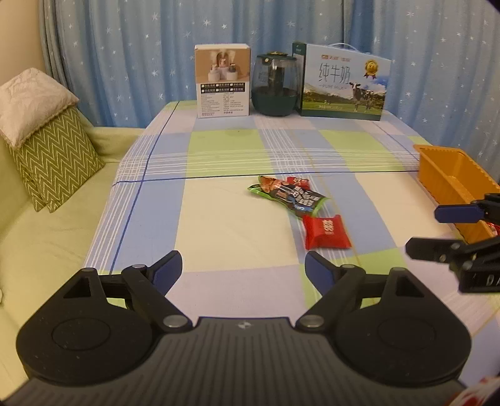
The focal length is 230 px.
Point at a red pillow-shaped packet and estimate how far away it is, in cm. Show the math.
Location: (327, 232)
Endpoints: (326, 217), (327, 248)
Size in pixels = sqrt((327 - 326)^2 + (248 - 217)^2) = 31 px
True size ≈ 3.7 cm
Distance = focal length * true size / size in pixels = 230 * 3.7 / 31 = 27.5 cm
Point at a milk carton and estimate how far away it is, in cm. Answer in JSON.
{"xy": [342, 83], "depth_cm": 53.8}
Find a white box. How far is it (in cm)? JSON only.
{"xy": [222, 82], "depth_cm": 51.9}
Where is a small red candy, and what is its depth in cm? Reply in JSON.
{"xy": [297, 182], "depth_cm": 34.8}
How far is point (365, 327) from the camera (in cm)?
5.3
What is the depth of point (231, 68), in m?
0.50
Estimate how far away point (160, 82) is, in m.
0.89
